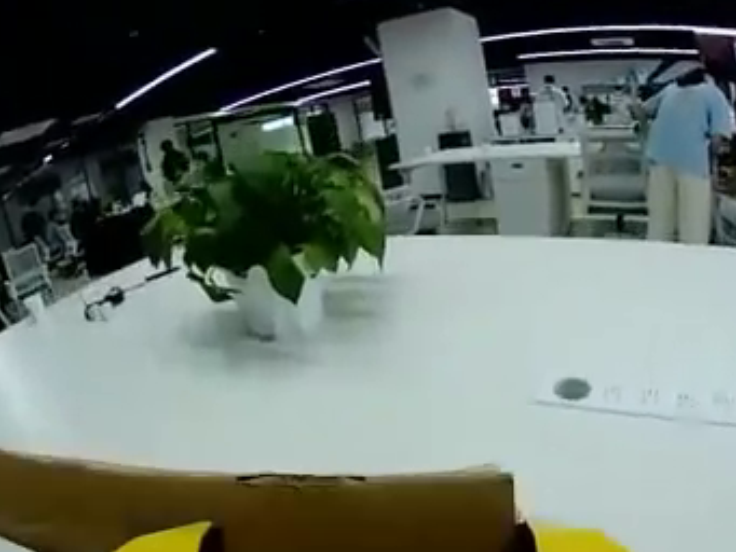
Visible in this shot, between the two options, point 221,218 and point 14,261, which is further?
point 14,261

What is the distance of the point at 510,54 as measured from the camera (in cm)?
552.3

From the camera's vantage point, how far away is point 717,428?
320 millimetres

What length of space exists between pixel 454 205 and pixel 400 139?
1639mm

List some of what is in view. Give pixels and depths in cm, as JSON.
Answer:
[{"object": "printed sheet", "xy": [655, 397], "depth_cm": 38.8}, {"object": "lid", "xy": [277, 533], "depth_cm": 10.2}, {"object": "potted green plant", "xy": [270, 231], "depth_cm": 59.8}]

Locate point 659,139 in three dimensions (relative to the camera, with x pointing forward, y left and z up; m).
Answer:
(1.803, -1.389, 0.704)

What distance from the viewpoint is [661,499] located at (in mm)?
270

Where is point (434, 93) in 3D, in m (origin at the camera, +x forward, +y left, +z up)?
(5.291, -0.818, 2.275)

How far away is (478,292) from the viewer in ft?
2.39

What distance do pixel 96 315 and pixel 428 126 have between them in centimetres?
503.1

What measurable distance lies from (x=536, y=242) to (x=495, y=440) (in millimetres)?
631

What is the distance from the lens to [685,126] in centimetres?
165.3

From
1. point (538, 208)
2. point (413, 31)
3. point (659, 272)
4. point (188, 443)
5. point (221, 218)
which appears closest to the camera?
point (188, 443)

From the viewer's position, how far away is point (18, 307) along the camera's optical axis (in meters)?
3.99

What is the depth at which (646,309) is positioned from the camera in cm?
56.2

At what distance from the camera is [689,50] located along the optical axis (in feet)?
13.76

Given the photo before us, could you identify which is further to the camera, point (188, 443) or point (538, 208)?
point (538, 208)

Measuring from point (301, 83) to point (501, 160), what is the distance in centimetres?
376.6
